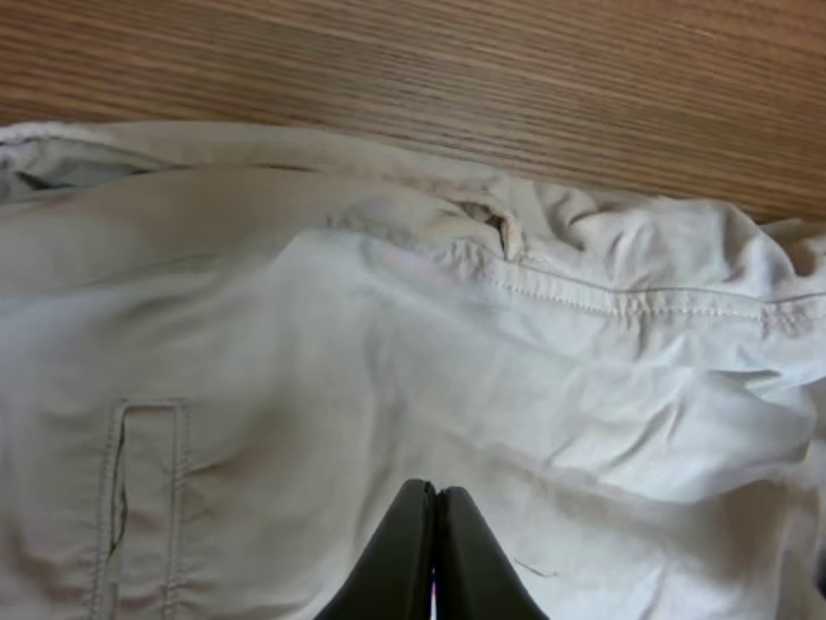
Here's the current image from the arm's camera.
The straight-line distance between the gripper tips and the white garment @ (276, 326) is 4in.
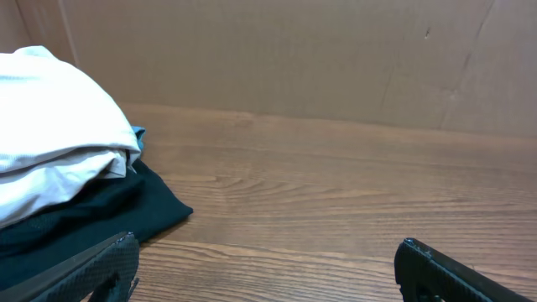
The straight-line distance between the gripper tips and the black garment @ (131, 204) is 10in.
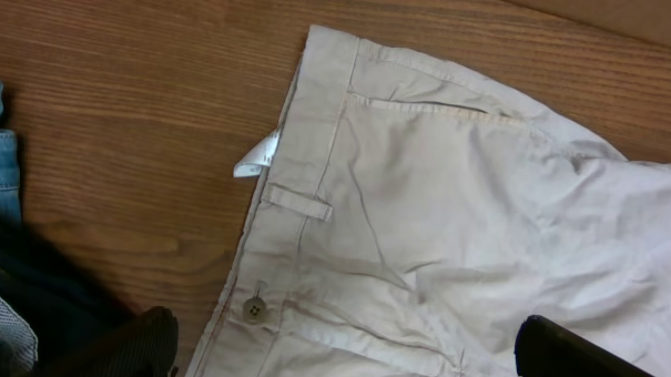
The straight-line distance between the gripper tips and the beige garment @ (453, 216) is 9in.
